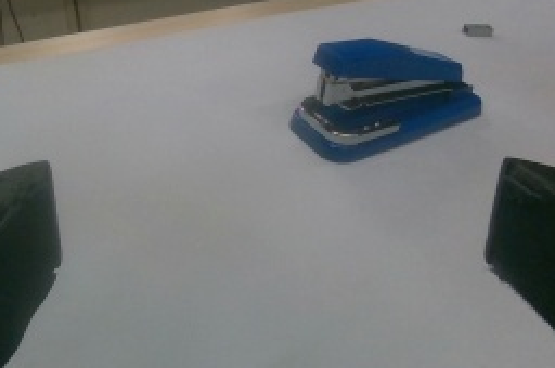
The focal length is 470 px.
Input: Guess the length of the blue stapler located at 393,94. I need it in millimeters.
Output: Approximately 115mm
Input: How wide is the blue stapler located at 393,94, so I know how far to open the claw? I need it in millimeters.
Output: Approximately 68mm
